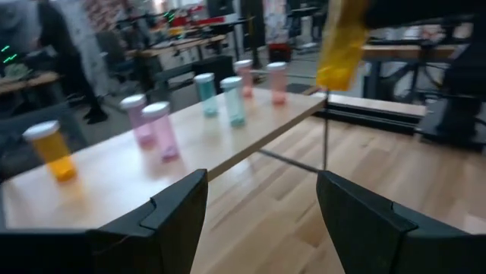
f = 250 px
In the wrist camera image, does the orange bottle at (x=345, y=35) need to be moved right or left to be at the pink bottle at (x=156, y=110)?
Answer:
left
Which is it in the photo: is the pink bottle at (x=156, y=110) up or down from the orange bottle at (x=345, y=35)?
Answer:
down
